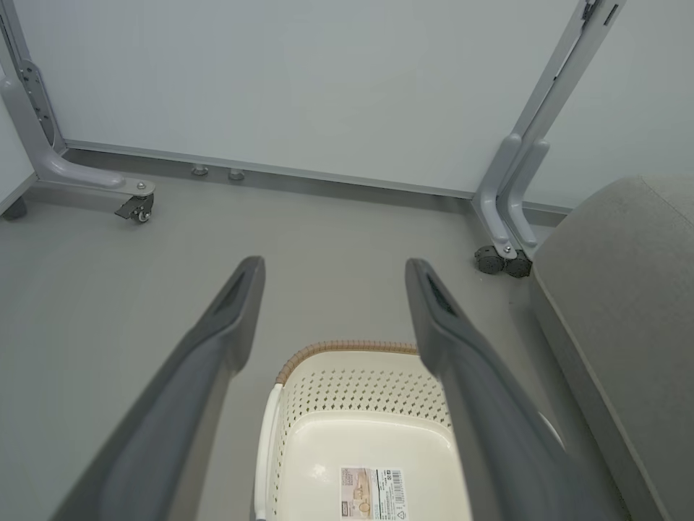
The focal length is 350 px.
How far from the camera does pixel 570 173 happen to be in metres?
0.91

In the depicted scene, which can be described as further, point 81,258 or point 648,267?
point 81,258

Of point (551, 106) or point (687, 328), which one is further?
point (551, 106)

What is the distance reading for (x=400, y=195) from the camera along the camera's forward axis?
103.0 cm

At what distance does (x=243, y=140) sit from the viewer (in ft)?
2.65

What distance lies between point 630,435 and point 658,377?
0.292 feet

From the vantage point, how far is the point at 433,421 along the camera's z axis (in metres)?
0.54

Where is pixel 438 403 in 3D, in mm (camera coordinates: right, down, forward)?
(138, 214, 525)

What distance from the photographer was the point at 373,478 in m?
0.48

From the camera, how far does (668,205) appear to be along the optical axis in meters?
0.50

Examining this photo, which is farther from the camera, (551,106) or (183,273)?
(551,106)

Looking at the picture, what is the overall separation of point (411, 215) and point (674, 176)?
1.750 feet

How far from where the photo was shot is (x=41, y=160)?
2.117 ft

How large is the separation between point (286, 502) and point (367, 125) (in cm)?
72.7

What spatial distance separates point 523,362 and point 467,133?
511 millimetres

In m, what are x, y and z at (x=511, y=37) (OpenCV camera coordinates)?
(0.317, -0.429, 0.696)

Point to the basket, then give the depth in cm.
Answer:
(359, 384), 50.7 cm

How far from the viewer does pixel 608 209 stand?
565 millimetres
